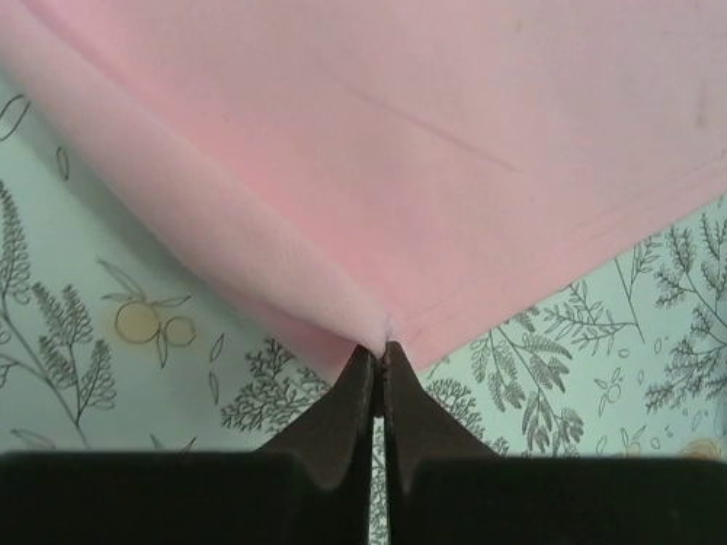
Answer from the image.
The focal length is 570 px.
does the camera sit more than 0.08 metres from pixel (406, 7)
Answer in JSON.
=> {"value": true}
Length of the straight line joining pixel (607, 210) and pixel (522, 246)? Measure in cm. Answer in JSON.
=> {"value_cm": 4.0}
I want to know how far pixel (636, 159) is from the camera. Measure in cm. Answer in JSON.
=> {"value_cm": 20.7}
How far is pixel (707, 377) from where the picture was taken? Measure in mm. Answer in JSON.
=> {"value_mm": 259}
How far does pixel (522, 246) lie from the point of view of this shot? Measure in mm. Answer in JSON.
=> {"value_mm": 194}
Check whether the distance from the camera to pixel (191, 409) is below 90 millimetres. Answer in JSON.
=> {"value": false}
